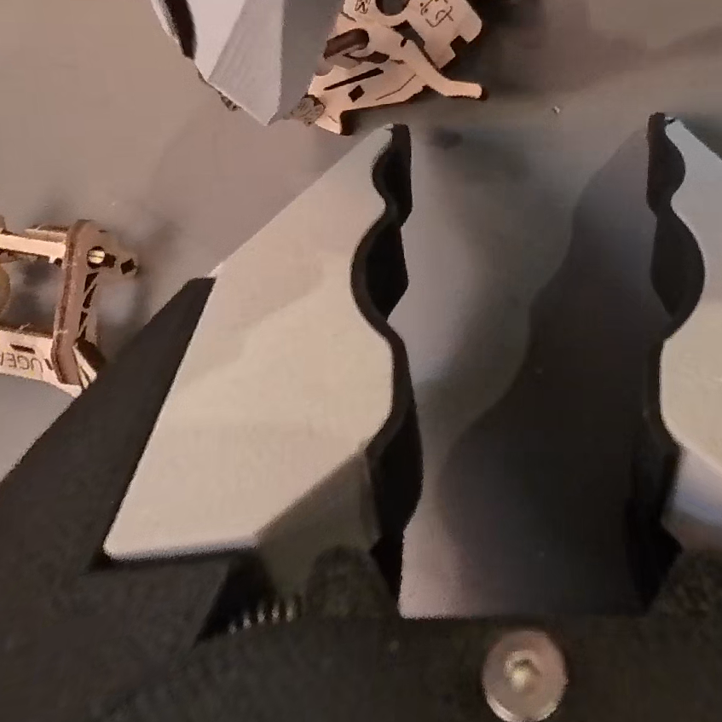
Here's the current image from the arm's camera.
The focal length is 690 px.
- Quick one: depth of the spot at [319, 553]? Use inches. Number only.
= 3.0
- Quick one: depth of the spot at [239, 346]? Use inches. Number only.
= 3.5
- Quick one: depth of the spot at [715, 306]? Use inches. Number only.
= 3.1
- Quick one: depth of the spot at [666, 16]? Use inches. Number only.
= 5.3
